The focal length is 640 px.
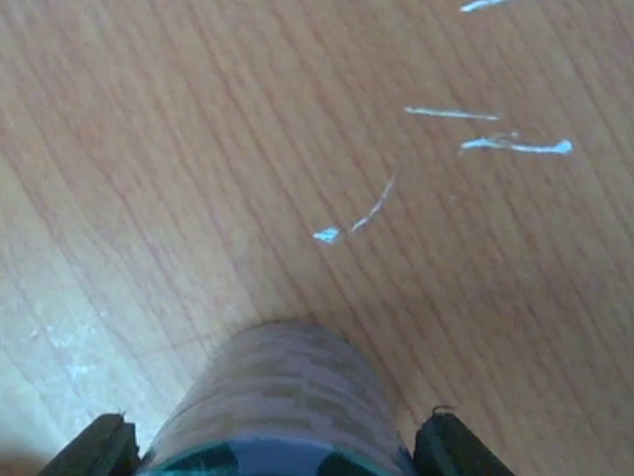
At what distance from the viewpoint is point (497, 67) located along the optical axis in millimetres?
128

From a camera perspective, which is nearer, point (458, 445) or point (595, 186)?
point (458, 445)

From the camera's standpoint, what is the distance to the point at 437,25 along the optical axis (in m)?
0.129

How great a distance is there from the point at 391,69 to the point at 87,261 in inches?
3.00

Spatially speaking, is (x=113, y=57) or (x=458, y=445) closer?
(x=458, y=445)

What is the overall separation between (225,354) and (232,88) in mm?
55

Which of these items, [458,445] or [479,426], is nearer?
[458,445]

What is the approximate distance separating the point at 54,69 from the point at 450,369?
10.5cm

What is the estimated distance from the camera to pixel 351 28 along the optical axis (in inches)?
5.11

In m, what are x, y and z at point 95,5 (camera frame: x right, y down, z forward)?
(-0.048, -0.050, 0.133)

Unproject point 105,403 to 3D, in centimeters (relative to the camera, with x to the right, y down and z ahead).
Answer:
(-4.6, 3.6, 13.6)

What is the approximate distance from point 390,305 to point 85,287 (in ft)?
0.214

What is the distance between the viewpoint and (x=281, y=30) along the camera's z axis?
13.1 cm

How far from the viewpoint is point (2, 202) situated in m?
0.136

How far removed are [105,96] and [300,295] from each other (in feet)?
0.196

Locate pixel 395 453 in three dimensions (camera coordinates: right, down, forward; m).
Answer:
(0.009, 0.026, 0.079)

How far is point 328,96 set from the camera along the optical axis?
131 mm

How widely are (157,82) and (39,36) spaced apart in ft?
0.095

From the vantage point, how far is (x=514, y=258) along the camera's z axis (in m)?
0.129

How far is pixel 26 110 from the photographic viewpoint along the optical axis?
5.32 inches

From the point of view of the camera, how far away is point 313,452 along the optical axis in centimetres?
6.7
